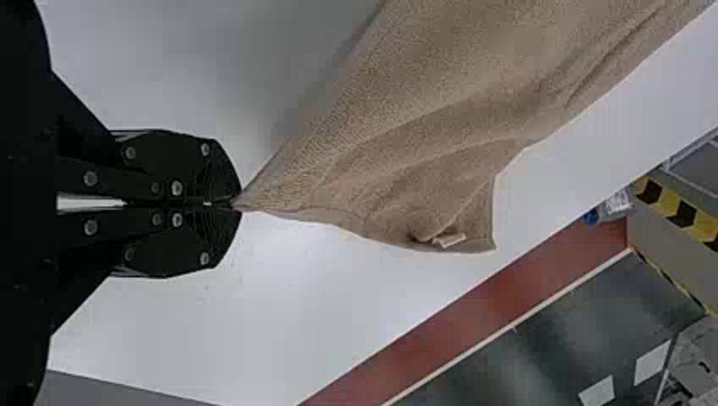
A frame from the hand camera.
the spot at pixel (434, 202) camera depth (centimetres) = 33.9
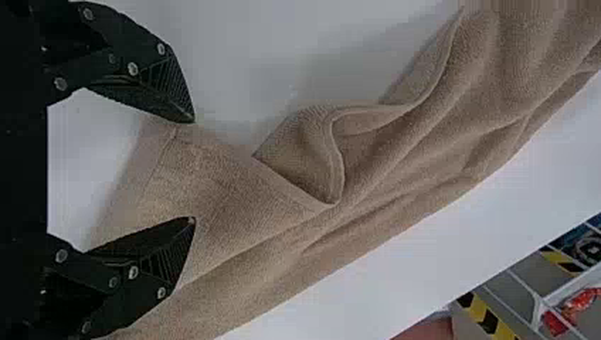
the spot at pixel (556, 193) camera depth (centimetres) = 41.3
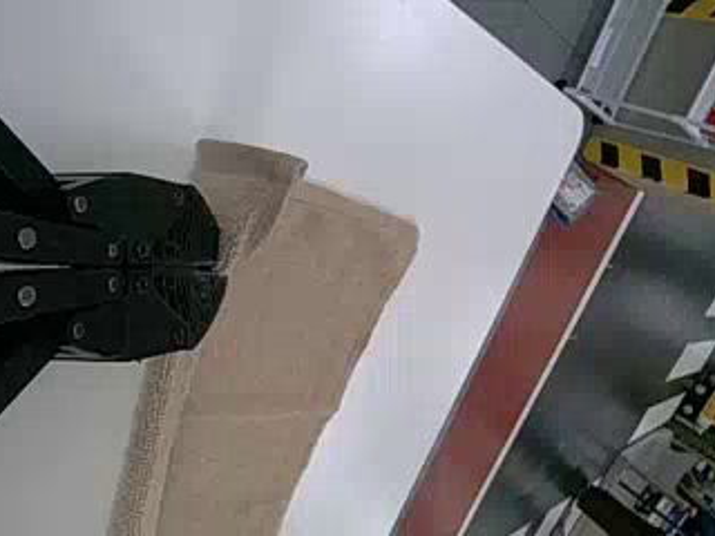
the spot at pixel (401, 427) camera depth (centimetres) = 58.5
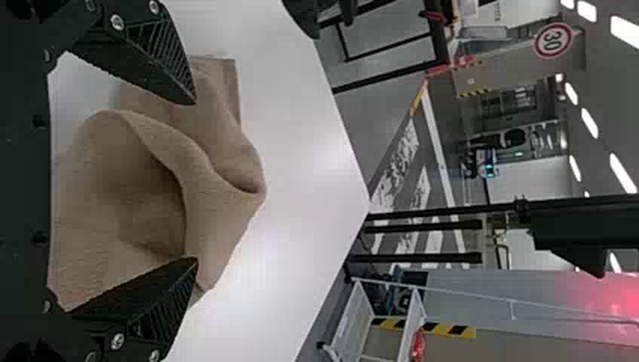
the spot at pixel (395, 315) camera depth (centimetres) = 245.9
